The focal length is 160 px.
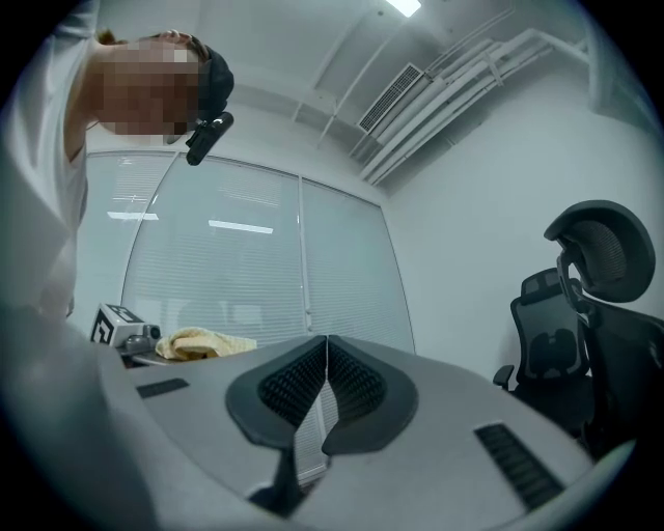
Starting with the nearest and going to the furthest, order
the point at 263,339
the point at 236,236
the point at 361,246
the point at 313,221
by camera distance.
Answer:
the point at 263,339 < the point at 236,236 < the point at 313,221 < the point at 361,246

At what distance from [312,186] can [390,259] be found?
3.396ft

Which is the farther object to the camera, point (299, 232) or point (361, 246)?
point (361, 246)

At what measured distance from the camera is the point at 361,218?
1.53 metres

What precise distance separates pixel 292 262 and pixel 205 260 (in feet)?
1.67

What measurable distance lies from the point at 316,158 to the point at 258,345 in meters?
1.78

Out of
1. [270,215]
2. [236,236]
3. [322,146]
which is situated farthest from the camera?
[322,146]

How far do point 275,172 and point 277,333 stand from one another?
48.30 inches

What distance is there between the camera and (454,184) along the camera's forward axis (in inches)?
49.22

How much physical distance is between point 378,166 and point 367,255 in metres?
1.16

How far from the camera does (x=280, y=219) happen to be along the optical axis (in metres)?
1.06

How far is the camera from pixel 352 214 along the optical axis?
1.48 m

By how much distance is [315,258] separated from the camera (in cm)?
109.6

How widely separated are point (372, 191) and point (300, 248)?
1.32 metres

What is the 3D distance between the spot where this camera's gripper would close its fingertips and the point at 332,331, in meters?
0.95

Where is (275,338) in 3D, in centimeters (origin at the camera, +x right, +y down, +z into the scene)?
(-31.4, 42.2, 78.4)

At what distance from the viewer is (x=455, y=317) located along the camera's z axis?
3.793ft

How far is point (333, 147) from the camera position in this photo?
1777 mm

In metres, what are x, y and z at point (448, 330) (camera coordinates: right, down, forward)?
(1.065, 0.631, 1.183)

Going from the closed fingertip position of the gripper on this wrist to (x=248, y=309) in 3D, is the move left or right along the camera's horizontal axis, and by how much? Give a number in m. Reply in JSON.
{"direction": "left", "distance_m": 0.447}

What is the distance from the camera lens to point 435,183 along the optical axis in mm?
1438

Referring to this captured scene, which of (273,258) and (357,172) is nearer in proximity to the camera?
(273,258)

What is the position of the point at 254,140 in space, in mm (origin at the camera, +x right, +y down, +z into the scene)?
(-739, -1151, 1177)

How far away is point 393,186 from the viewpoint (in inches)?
76.25

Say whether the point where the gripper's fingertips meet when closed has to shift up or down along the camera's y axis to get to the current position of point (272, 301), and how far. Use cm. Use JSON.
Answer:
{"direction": "down", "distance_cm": 17.3}

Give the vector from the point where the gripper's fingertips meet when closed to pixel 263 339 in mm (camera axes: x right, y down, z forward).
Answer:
(-366, 364, 644)
